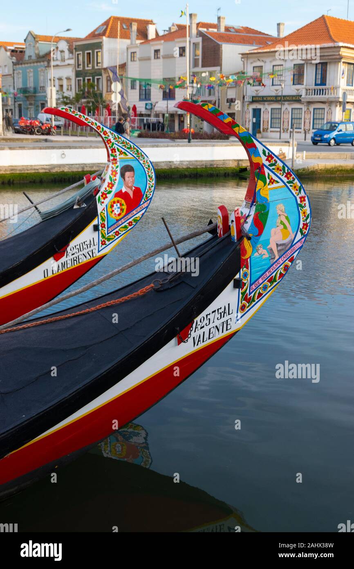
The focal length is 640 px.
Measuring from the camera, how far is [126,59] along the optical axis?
58.4m

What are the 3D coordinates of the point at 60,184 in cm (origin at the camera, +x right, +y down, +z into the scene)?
(-426, -366, 2358)

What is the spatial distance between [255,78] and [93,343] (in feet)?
131

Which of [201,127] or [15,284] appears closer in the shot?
[15,284]

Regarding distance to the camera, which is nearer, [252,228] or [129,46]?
[252,228]

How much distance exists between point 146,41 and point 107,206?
49737 millimetres

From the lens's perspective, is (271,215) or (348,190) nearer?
(271,215)

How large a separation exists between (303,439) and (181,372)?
1.35m

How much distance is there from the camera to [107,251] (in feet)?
31.3

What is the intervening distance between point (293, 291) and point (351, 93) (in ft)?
123

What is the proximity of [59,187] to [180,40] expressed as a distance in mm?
33307

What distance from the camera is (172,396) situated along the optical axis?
6.68 meters

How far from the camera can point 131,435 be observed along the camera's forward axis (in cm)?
595

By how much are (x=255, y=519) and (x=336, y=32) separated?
45.1 meters

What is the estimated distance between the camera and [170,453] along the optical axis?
5.65m

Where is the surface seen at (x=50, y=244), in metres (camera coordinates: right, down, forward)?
(-1.63, -0.52, 8.32)

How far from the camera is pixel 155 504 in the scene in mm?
5074

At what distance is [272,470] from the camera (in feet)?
17.7

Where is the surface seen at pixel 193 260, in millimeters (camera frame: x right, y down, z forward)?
(150, -213, 5836)

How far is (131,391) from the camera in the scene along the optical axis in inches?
202

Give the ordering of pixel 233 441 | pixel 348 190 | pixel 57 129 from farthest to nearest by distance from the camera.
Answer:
pixel 57 129
pixel 348 190
pixel 233 441

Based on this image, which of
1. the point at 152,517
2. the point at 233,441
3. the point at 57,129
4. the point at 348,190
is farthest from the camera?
the point at 57,129

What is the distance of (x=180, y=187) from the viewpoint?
77.3ft
